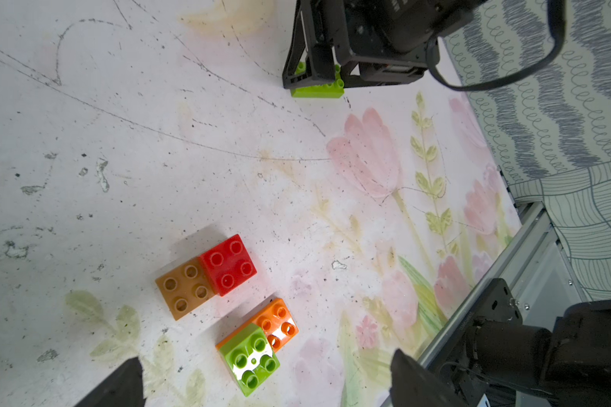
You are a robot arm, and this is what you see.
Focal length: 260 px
* **the red square located at (228, 266) sideways correction:** left by 2.9 cm
* **the green square located at (249, 355) lateral side vs the fingertips:** left
* **remaining fingertip advance to the red square located at (228, 266):** 9.4 cm
* **the green square located at (249, 355) offset from the jaw tips along pointing direction:** 6.4 cm
